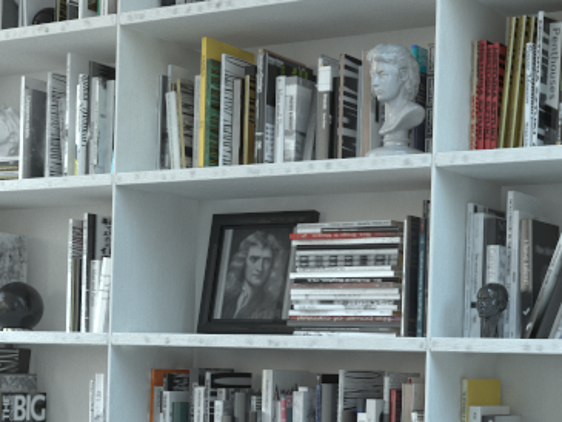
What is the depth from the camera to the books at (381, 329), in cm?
305.8
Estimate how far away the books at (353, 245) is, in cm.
305.3
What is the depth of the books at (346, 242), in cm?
305.6
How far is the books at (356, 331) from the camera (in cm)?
305.4
